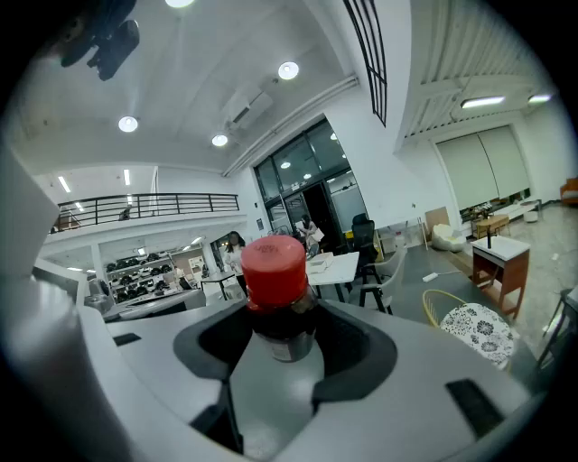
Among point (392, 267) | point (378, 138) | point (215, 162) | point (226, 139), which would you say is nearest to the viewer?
point (392, 267)

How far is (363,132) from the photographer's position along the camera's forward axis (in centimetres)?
293.0

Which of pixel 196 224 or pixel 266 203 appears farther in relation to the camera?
pixel 266 203

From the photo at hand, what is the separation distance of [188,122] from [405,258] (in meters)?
6.971

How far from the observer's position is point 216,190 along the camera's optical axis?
5.158 metres

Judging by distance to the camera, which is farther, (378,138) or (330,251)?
(330,251)

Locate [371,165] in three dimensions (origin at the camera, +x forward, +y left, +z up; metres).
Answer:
(3.045, -2.228, 1.822)

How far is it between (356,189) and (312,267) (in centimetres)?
343.1

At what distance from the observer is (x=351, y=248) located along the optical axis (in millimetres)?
3771

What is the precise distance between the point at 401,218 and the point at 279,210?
13.137 ft

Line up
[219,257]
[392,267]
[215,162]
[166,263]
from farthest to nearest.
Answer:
1. [219,257]
2. [215,162]
3. [166,263]
4. [392,267]

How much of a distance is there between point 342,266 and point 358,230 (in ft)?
4.859

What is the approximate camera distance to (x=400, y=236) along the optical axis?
250.1 cm

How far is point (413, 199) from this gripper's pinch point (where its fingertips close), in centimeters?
411.2

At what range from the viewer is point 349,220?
3902mm

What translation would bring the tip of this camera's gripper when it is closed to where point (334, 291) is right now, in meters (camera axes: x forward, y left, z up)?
(2.442, -0.961, -1.101)

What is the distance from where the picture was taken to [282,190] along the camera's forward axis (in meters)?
5.048

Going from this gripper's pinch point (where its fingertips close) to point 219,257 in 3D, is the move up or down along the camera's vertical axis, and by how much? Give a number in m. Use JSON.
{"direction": "down", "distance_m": 1.301}

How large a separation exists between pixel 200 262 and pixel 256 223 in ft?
16.448

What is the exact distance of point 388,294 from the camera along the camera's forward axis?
0.824 metres

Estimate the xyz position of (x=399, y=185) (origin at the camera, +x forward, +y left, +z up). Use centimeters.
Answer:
(275.1, -282.2, 123.5)

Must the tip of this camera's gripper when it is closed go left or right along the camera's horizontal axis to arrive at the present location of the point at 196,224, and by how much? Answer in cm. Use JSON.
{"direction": "left", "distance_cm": 298.8}

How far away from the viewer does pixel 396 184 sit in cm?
278.2

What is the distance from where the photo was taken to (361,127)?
2.920 meters

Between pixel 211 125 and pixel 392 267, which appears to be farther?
pixel 211 125

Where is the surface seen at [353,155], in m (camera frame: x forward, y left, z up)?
(3.244, -1.831, 2.177)

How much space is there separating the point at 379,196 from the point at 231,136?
5.522 meters
